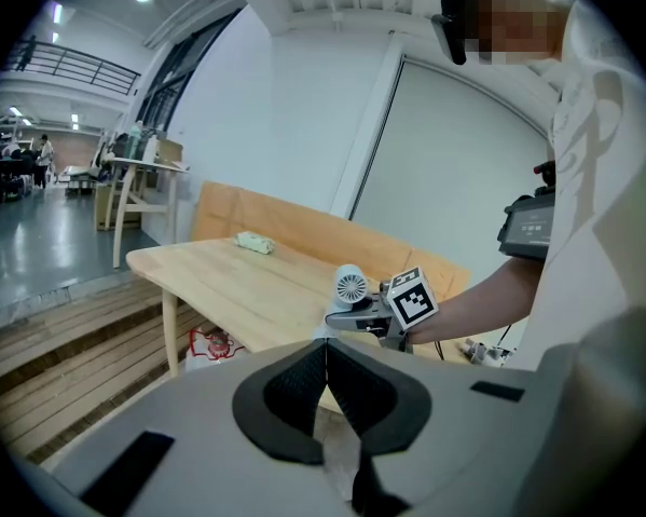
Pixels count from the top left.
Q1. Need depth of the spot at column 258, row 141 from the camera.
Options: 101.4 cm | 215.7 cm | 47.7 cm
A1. 101.4 cm

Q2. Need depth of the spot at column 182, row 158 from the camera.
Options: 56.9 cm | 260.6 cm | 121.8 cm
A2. 121.8 cm

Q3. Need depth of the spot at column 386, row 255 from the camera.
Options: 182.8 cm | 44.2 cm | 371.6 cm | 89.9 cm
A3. 89.9 cm

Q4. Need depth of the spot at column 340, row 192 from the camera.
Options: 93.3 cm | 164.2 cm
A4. 93.3 cm

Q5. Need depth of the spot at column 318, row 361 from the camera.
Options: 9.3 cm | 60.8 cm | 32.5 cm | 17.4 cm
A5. 9.3 cm

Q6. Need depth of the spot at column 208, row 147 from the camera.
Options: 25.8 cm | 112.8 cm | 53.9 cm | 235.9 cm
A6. 112.8 cm

